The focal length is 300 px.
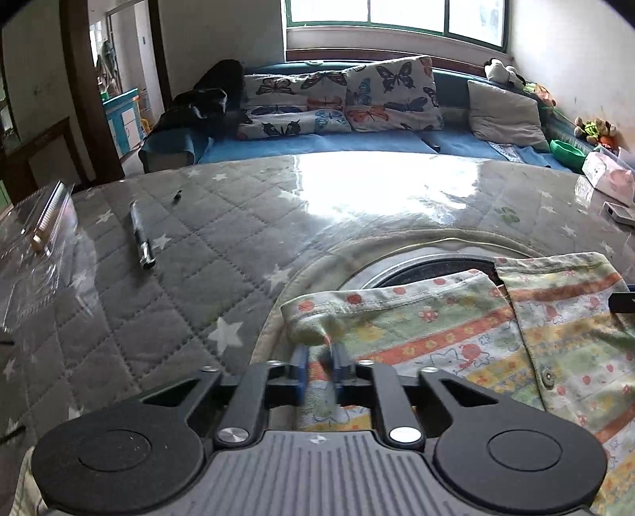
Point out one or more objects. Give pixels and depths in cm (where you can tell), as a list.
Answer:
- grey quilted table cover (199,278): 22.2 cm
- small pale-green garment (457,337): 17.8 cm
- clear plastic box (36,246)
- dark pen (141,238): 25.0 cm

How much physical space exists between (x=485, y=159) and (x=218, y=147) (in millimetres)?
1291

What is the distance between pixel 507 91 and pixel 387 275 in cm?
206.4

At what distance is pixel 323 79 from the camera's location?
137.5 cm

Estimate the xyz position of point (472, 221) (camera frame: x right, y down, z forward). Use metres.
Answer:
(0.154, -0.059, 0.268)

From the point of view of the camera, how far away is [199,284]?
0.218 m

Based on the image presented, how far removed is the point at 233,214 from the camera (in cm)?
28.4

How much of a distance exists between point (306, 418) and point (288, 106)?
1.645 metres

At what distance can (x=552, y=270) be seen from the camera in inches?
8.47

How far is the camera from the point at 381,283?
215mm

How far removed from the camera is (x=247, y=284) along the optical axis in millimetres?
216

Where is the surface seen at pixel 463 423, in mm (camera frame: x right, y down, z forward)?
(36, 36, 62)

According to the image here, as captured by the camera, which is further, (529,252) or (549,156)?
(549,156)

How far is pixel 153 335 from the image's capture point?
0.604ft

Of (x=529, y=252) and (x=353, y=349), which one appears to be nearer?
(x=353, y=349)

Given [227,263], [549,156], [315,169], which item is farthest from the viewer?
[549,156]

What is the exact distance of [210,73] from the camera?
1.277 metres

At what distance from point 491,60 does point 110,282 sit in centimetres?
250.2
